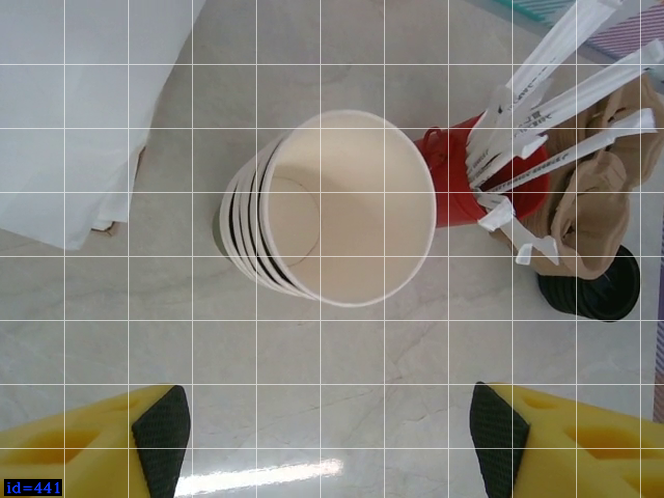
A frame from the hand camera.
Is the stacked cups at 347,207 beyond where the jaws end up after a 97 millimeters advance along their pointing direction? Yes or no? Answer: yes
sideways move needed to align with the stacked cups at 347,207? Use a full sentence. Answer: The horizontal offset in the image from the tool tip to the stacked cups at 347,207 is 15 millimeters to the right.
